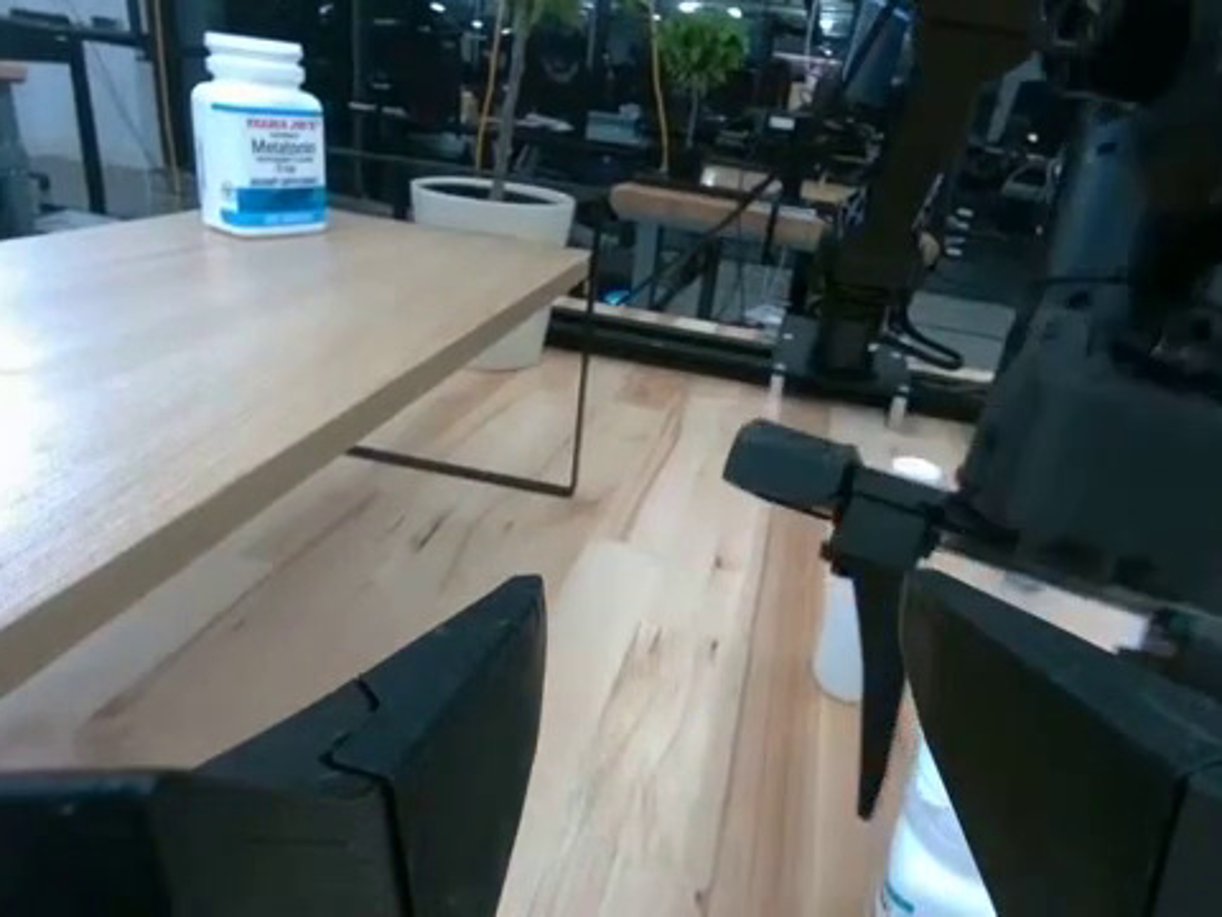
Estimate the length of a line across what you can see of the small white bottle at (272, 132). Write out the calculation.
Actual size ≈ 5.4 cm
Edges: (194, 138), (321, 129)
Size in the image = √((321 - 194)² + (138 - 129)²) = 127 px
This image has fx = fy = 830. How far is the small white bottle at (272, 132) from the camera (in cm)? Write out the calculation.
Depth = focal length × actual size / size in the image = 830 × 5.4 / 127 = 35.3 cm
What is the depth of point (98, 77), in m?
3.25
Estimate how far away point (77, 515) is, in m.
0.15
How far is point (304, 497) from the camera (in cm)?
46.2
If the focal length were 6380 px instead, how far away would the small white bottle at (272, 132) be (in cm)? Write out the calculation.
Depth = focal length × actual size / size in the image = 6380 × 5.4 / 127 = 271.3 cm
